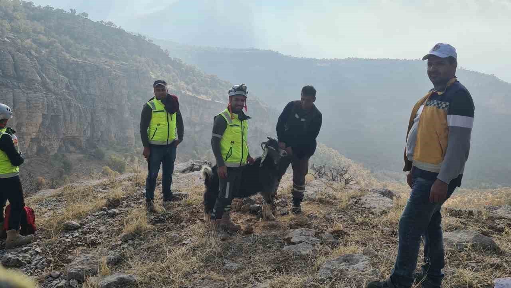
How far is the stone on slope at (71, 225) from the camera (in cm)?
451.6
